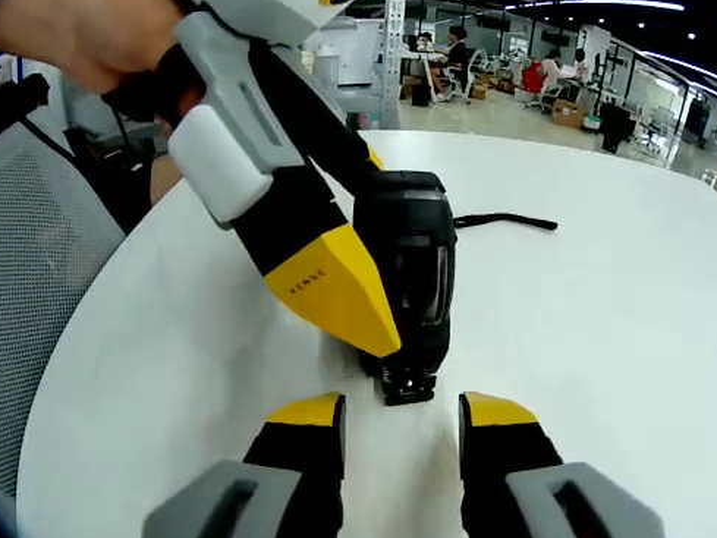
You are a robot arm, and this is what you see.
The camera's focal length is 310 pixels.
Q1. What is the depth value of the blade hook seen at (x=409, y=390)? Round it. Tell me briefly.
A1. Looks like 13 centimetres.

Q2. How much distance separates the camera from the surface at (x=462, y=216)? Round it. Answer in a sentence.
A2. The depth is 26 centimetres.

Q3. Estimate depth: the surface at (x=213, y=167). Round it. Tell me briefly.
A3. Somewhere near 7 centimetres.

